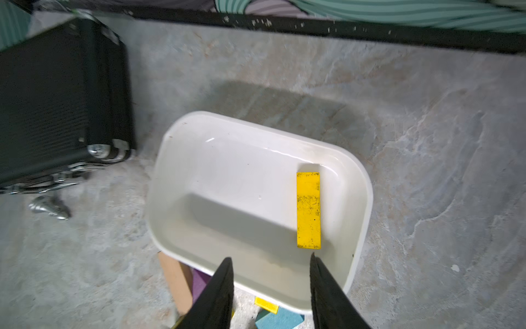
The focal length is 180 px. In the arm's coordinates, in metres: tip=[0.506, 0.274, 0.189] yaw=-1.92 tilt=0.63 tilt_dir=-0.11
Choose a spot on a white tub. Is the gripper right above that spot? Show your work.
White tub: pixel (242, 185)
Going straight down, the gripper lands at: (289, 219)
Offset right in the picture ≈ -0.067 m
Offset up in the picture ≈ 0.045 m
Picture right, in the arm's axes = (cos(yaw), sin(yaw)) = (cos(-1.92), sin(-1.92)) = (-0.342, -0.940)
Picture up, in the arm's axes = (-sin(yaw), cos(yaw)) = (0.940, -0.342)
Move = offset right × picture right + offset up × picture up = -0.067 × (-0.342, -0.940) + 0.045 × (0.940, -0.342) = (0.065, 0.048) m
Target = tip + move = (0.506, 0.274) + (0.065, 0.048) = (0.571, 0.322) m
Length of the move = √(0.065² + 0.048²) = 0.081 m
Lined up (within 0.02 m)? 0.081 ≥ 0.02, so no
